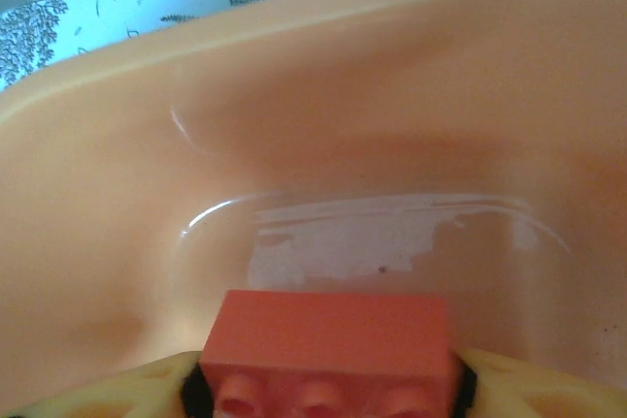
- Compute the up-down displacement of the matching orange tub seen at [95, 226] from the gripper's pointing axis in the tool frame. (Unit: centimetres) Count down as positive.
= -2.8
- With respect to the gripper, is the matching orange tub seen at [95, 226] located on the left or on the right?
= left
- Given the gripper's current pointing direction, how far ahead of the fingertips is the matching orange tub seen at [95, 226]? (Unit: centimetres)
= 1.9
